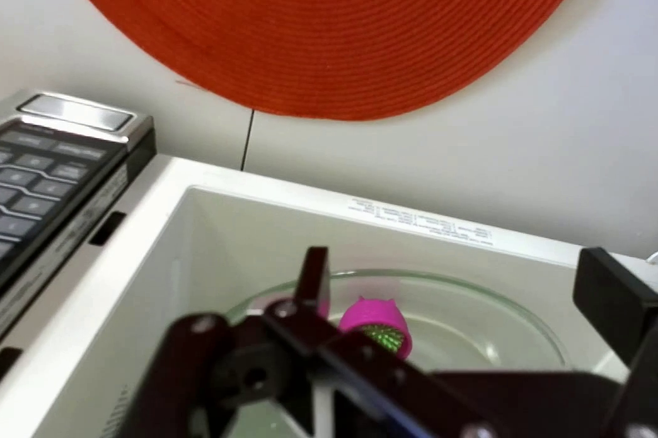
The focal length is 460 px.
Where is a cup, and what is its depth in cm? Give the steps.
Pixel: (374, 314)
Edges: (349, 307), (411, 335)
Apparent size = sqrt((411 - 349)**2 + (335 - 307)**2) = 68 px
Actual size ~ 5.3 cm
Distance from the camera = focal length * actual size / apparent size = 460 * 5.3 / 68 = 35.9 cm
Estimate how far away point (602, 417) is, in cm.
8.3
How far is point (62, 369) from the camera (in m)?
0.213
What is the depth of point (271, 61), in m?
0.338
